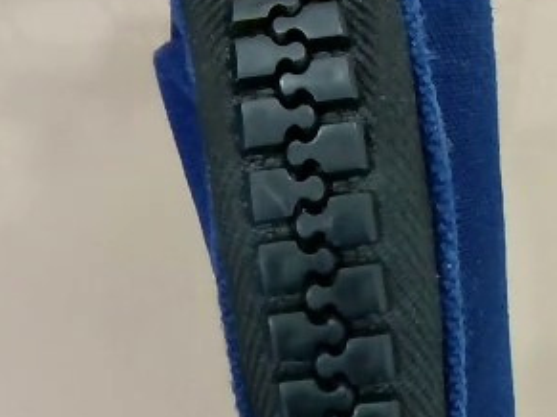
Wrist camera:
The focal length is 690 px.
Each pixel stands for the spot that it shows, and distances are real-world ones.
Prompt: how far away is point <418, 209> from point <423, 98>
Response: Approx. 12 mm

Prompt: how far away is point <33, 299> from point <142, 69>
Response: Approx. 141 mm

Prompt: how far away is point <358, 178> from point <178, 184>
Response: Approx. 320 mm

